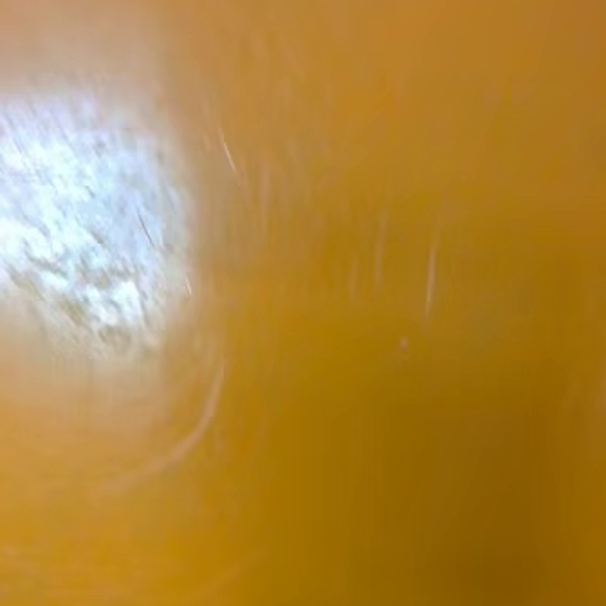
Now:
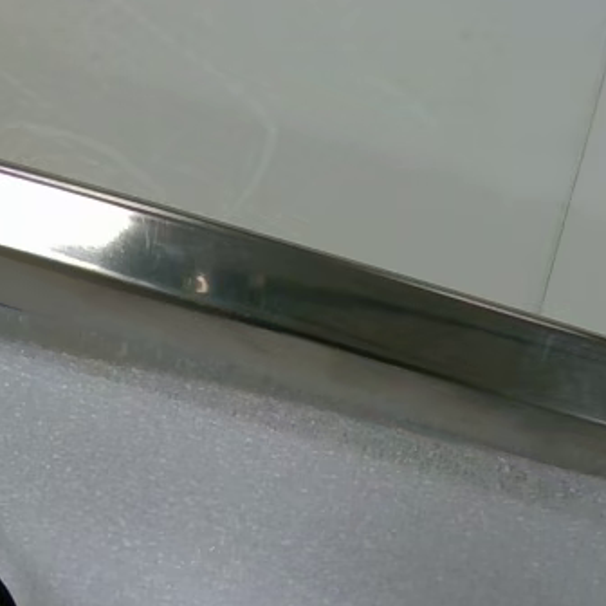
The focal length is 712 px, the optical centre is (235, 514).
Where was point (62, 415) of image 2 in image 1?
out of view
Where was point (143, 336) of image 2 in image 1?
out of view
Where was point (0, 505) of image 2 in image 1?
out of view
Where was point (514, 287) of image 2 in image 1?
out of view
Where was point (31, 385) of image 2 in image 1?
out of view
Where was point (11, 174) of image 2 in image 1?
out of view
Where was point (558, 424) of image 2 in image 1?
out of view
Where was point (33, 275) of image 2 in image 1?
out of view
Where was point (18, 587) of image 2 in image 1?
out of view
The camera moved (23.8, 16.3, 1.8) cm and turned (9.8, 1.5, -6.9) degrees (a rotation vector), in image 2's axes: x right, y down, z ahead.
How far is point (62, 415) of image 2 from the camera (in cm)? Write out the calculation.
Same point in image 1: out of view, so can't triangulate
Depth: about 12.4 cm
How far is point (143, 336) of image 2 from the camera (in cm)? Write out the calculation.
Same point in image 1: out of view, so can't triangulate
Depth: about 11.5 cm
